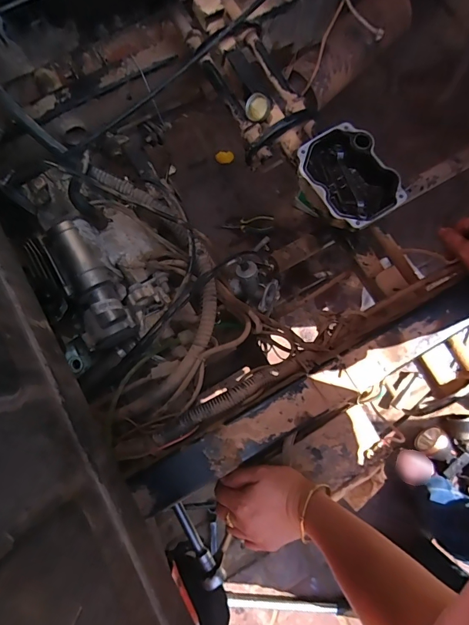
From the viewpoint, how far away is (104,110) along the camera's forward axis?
727 millimetres

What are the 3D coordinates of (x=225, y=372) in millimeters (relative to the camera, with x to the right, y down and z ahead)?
(-18, 119, 739)

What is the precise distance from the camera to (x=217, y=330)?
59.5 cm

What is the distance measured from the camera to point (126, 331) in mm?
523

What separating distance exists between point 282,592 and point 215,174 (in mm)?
1080

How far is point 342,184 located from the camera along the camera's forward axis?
0.589m

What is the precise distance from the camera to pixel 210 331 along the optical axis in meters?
0.515

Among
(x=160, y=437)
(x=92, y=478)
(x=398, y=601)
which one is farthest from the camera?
(x=160, y=437)

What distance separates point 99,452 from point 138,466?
0.208 m

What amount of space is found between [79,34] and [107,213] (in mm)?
273

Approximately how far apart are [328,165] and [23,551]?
1.995 ft

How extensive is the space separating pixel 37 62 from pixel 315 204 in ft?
1.570

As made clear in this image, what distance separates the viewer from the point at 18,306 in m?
0.224

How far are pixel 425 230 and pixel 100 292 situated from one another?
108.2 cm

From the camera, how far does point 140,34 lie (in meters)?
1.132

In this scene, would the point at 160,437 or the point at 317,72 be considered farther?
the point at 317,72

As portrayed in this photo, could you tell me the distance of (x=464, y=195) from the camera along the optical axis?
111.8cm

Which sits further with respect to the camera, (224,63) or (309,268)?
(309,268)

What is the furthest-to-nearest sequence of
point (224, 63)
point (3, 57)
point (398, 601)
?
point (224, 63)
point (3, 57)
point (398, 601)

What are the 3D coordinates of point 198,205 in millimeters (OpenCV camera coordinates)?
(-99, -299, 1043)

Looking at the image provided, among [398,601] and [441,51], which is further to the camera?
[441,51]

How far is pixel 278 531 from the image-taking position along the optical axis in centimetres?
40.6

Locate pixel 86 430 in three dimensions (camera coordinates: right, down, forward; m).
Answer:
(-0.091, 0.072, 0.228)
